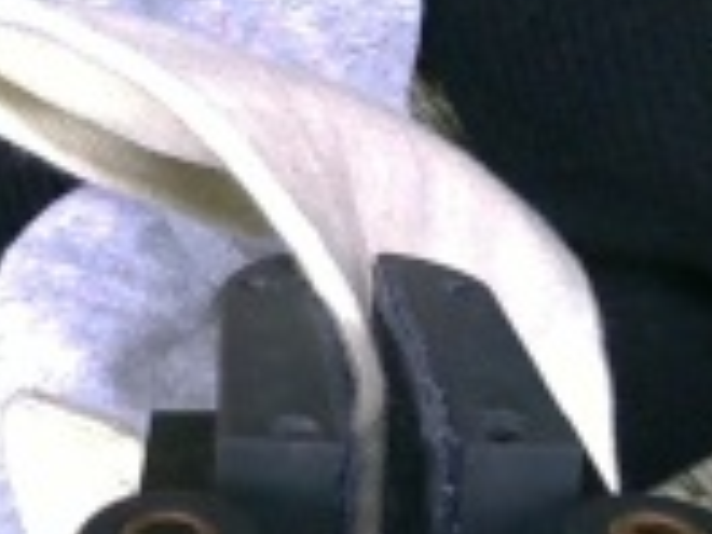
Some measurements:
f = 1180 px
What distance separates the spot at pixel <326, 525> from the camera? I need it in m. 0.08m
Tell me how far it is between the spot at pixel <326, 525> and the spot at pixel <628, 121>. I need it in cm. 16cm
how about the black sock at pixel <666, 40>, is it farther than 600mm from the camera no
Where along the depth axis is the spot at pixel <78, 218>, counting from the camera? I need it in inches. 8in
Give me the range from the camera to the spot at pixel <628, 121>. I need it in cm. 22cm
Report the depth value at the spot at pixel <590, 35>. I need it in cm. 22cm
